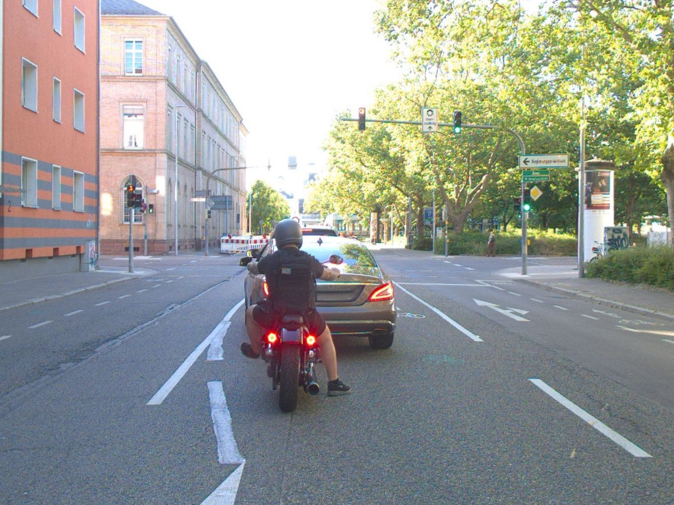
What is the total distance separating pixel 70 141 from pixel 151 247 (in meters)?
20.9

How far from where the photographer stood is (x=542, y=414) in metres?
6.90

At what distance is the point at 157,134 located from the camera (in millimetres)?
47843

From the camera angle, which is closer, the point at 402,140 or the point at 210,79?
the point at 402,140

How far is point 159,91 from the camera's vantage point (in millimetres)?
47793

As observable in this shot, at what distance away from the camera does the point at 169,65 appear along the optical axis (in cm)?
5003

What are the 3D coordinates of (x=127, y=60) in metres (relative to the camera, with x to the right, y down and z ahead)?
(-12.58, -11.01, 48.00)

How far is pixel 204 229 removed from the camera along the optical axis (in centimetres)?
6255

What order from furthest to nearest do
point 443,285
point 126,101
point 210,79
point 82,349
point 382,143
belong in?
point 382,143
point 210,79
point 126,101
point 443,285
point 82,349

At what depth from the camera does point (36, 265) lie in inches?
973

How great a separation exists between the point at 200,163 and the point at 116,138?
12811 millimetres

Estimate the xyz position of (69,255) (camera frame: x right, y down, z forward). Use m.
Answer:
(-9.18, 0.09, 27.62)

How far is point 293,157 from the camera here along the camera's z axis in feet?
170

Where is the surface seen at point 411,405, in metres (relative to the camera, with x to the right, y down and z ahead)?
(0.66, 1.30, 7.24)

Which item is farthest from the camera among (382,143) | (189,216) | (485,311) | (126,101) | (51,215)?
(382,143)

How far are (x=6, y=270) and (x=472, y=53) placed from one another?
51.5 feet

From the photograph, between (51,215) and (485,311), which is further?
(51,215)

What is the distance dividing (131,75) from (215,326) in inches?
1861

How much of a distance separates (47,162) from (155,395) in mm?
19402

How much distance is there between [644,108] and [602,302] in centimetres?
514

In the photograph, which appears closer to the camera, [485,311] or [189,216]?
[485,311]

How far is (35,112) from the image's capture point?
24114 millimetres

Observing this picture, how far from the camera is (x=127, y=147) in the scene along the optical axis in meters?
48.1
